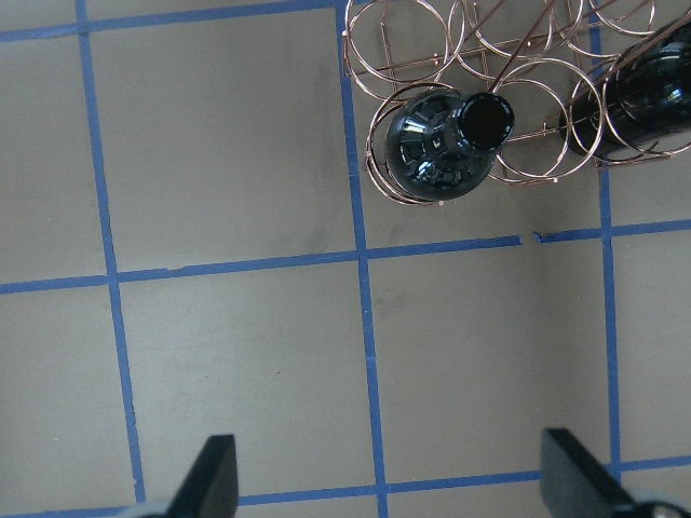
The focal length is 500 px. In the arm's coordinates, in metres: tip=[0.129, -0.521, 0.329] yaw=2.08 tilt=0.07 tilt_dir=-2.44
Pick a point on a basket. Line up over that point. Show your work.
Basket: at (432, 43)
Going straight down, the gripper lands at: (365, 309)
Gap right in the picture ~ 0.066 m
Gap up in the picture ~ 0.253 m
Picture right, in the arm's axes = (cos(yaw), sin(yaw)) = (cos(2.08), sin(2.08)) = (-0.487, 0.873)
Picture up, in the arm's axes = (-sin(yaw), cos(yaw)) = (-0.873, -0.487)
Move = gap right * picture right + gap up * picture up = 0.066 * (-0.487, 0.873) + 0.253 * (-0.873, -0.487) = (-0.253, -0.066) m
New position = tip + move = (0.129, -0.521) + (-0.253, -0.066) = (-0.124, -0.587) m
Distance to move = sqrt((-0.253)**2 + (-0.066)**2) = 0.261 m
Lined up before the move (within 0.02 m)? 0.261 >= 0.02, so no
